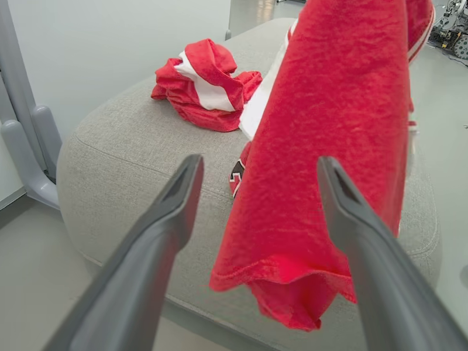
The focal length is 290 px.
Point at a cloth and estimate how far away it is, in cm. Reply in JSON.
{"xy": [206, 95], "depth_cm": 38.0}
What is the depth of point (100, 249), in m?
0.433
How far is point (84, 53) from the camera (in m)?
0.666
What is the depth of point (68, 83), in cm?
64.9
